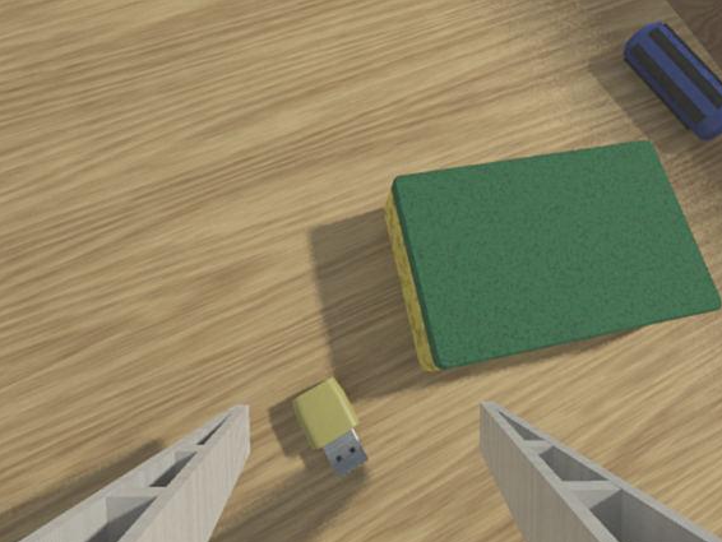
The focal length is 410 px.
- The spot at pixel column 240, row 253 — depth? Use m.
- About 0.165 meters
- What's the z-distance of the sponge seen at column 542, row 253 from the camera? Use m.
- About 0.145 meters
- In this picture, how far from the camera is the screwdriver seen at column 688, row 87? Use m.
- About 0.186 meters
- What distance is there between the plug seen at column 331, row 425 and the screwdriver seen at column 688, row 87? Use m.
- About 0.219 meters
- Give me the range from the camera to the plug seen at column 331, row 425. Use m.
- About 0.141 meters
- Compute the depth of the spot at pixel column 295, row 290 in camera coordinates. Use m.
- About 0.163 meters
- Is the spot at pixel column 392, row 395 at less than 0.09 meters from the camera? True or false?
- False
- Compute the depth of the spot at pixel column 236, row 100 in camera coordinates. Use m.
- About 0.184 meters
